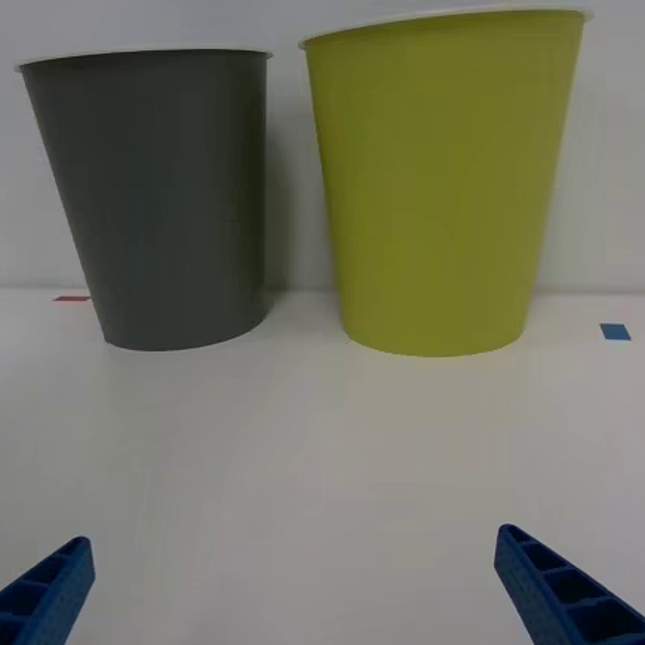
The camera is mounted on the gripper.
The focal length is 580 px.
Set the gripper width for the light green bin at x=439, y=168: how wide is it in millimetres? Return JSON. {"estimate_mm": 167}
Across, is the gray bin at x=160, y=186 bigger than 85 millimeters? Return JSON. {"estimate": true}
